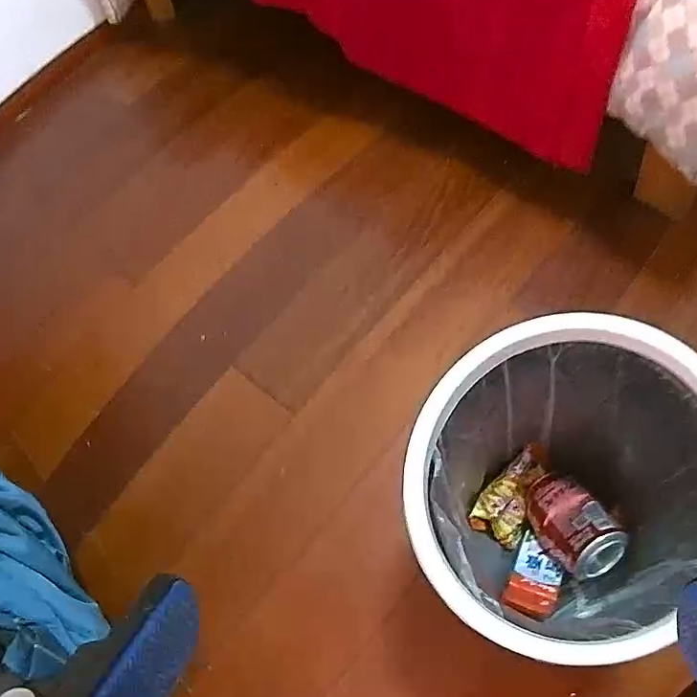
the can at (580, 533) est. width ... 0.066 meters
the white round bin at (649, 425) observed depth ... 0.459 meters
